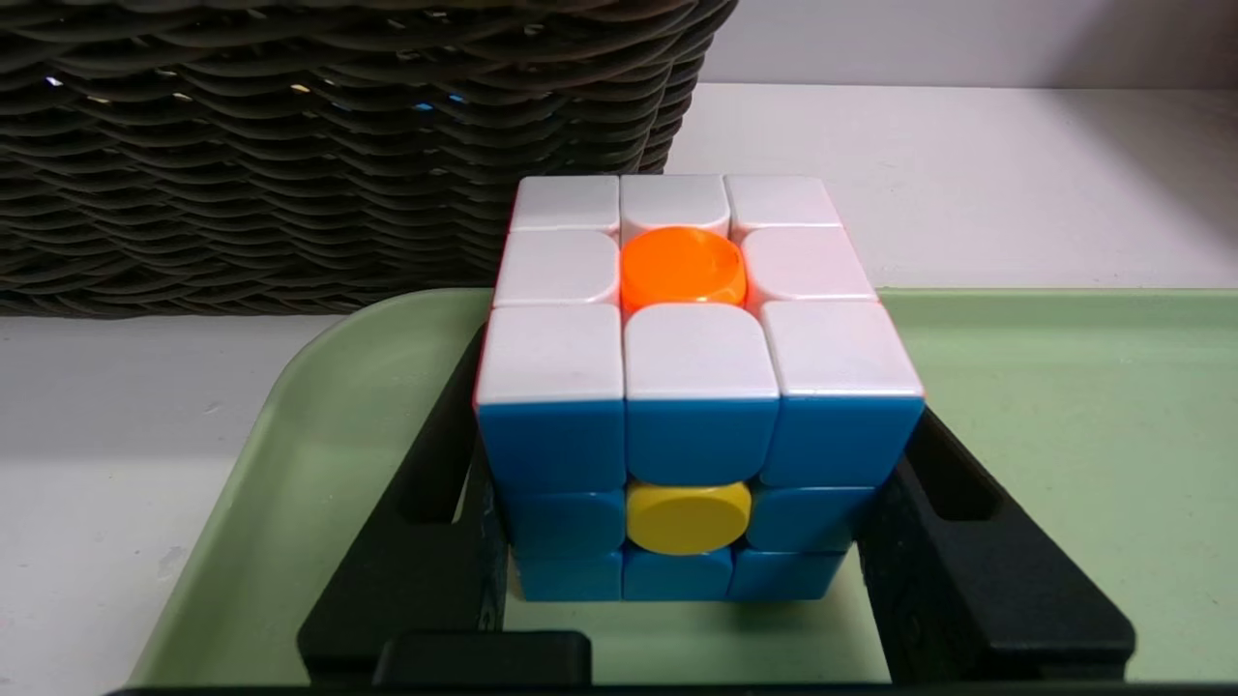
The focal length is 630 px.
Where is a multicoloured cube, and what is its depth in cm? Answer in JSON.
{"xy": [702, 392], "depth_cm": 8.2}
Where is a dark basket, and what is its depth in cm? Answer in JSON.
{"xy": [268, 153], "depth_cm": 11.9}
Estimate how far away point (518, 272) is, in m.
0.099
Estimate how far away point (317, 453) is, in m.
0.137
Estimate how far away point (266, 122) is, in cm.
11.4
